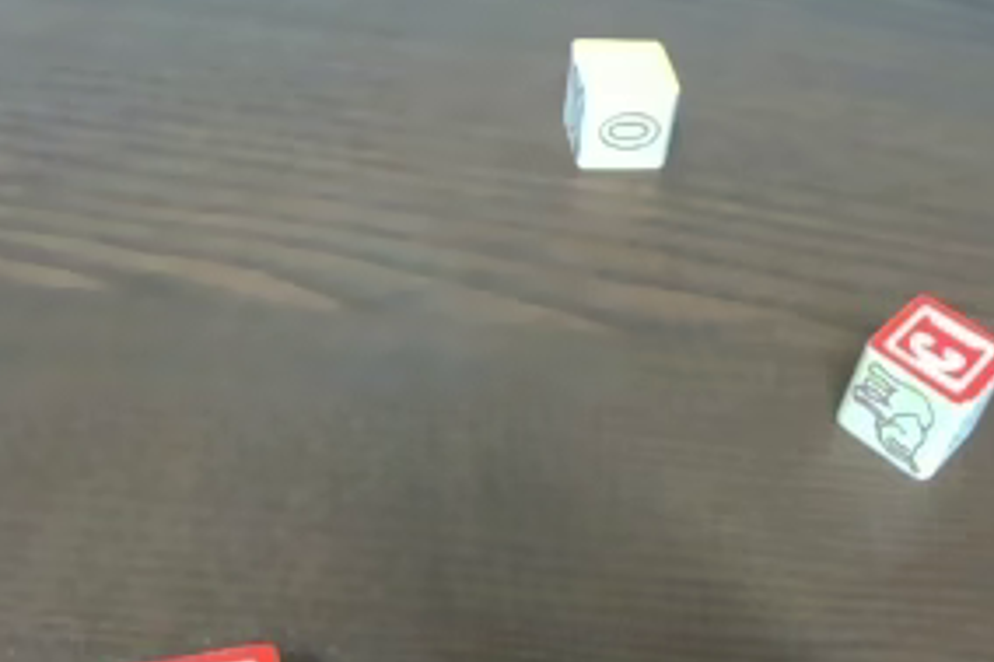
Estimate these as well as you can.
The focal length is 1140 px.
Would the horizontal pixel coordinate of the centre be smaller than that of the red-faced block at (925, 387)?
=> yes
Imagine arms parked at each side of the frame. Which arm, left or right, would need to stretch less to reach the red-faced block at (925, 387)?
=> right
